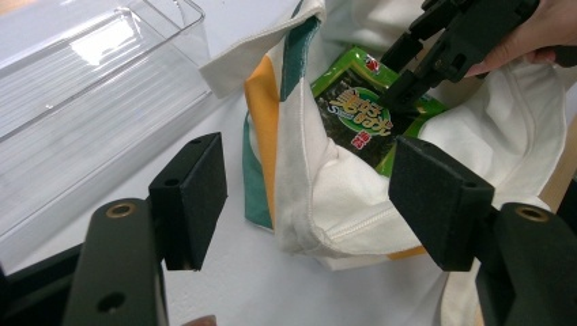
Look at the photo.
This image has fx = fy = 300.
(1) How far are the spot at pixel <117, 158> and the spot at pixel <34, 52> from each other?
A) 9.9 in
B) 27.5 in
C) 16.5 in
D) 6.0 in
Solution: D) 6.0 in
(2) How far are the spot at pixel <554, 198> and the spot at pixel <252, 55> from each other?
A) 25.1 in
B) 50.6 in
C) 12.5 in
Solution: C) 12.5 in
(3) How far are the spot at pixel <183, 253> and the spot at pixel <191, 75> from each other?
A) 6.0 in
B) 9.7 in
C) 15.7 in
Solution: B) 9.7 in
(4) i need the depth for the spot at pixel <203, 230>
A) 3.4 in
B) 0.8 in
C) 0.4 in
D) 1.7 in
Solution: A) 3.4 in
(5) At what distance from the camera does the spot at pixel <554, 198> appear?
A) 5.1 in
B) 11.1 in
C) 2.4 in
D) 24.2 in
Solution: B) 11.1 in
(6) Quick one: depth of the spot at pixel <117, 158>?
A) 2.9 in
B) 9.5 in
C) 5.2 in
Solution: B) 9.5 in
